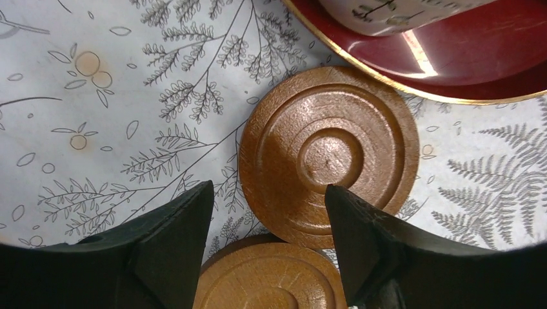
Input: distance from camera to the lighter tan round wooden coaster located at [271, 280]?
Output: Roughly 177 millimetres
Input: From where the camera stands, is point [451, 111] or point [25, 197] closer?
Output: Point [25, 197]
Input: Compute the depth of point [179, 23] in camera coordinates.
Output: Roughly 145 millimetres
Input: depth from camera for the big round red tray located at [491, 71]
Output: Roughly 168 millimetres
